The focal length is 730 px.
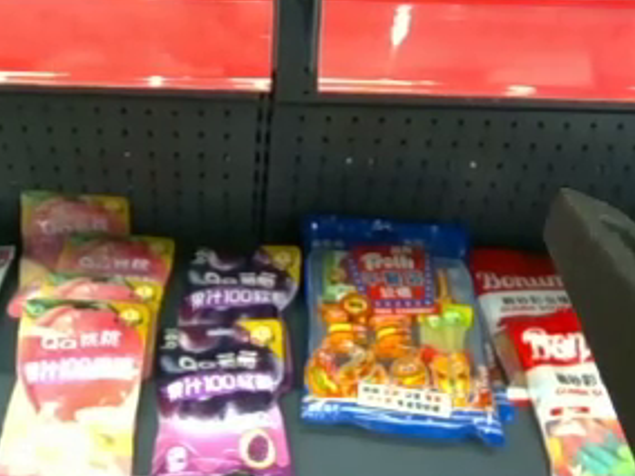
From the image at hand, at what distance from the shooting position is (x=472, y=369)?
63.7 cm

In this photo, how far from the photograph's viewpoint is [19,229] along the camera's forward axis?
736mm

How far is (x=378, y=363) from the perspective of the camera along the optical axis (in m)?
0.62

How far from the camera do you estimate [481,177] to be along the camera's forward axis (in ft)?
2.45

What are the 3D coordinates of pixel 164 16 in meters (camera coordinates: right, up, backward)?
(-0.059, 0.085, -0.275)

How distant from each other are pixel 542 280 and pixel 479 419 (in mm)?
193

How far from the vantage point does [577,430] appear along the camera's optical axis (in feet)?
2.03

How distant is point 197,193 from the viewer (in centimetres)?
72.7

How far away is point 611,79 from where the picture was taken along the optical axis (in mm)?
300

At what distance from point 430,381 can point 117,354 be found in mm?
263

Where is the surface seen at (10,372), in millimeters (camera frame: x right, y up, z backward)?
(-272, -120, -609)

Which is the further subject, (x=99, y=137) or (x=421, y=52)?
(x=99, y=137)

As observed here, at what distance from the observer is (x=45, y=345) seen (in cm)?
59.3

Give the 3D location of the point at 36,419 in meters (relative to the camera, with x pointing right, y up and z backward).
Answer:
(-0.228, -0.148, -0.562)

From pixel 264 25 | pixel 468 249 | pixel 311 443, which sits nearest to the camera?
pixel 264 25

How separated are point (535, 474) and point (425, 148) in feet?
1.00

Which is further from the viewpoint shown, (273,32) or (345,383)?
(345,383)

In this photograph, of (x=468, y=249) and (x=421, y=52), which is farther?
(x=468, y=249)

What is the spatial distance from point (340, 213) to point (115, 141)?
242 mm

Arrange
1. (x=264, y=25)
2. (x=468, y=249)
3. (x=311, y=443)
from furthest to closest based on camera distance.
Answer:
(x=468, y=249), (x=311, y=443), (x=264, y=25)

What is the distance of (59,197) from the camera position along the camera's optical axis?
713 millimetres

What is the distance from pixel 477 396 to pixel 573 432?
80mm
